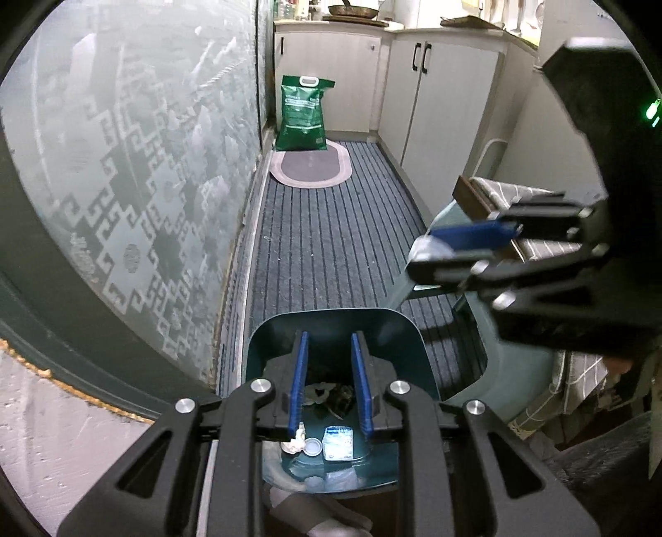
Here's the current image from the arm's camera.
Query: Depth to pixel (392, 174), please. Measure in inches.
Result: 44.3 inches.
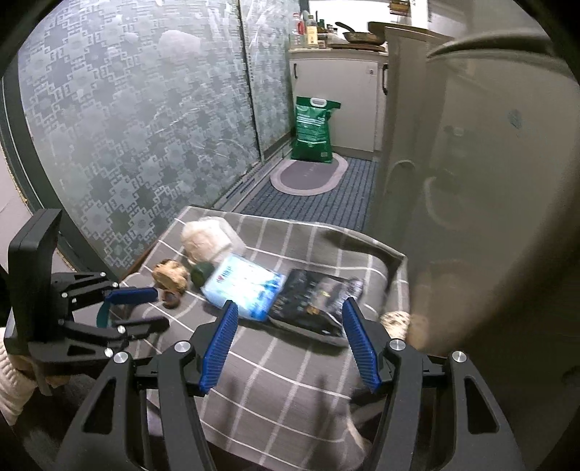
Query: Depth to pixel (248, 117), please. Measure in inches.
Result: 35.6 inches.
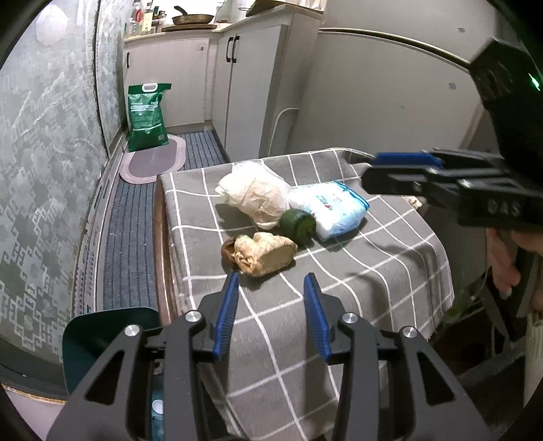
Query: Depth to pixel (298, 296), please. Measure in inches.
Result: 4.9 inches.
